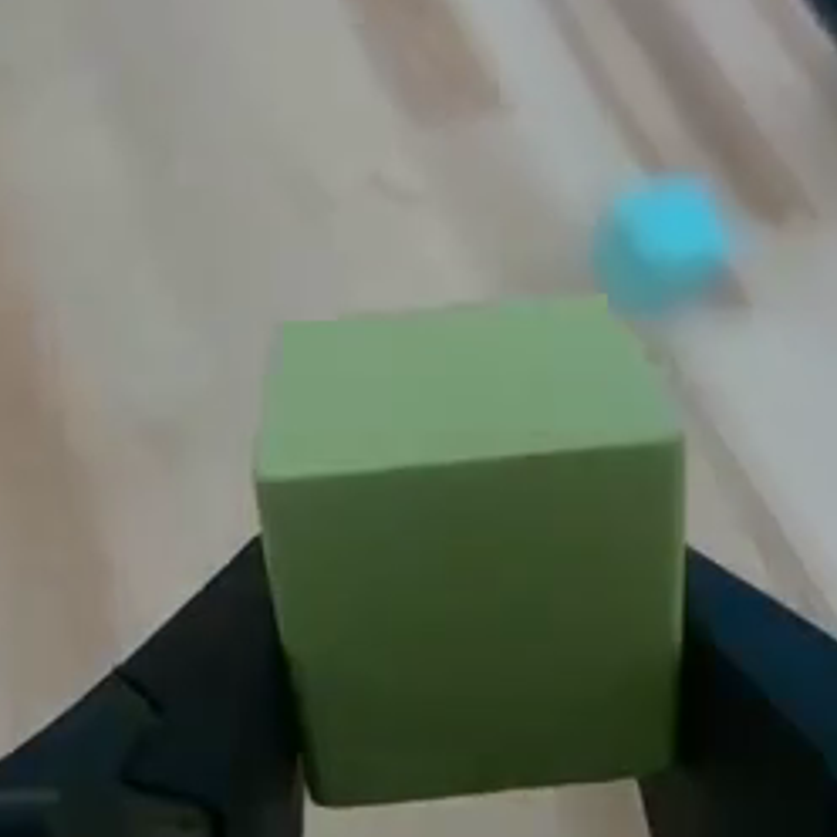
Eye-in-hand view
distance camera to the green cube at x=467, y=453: 8.0 cm
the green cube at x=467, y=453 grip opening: 3.0 cm
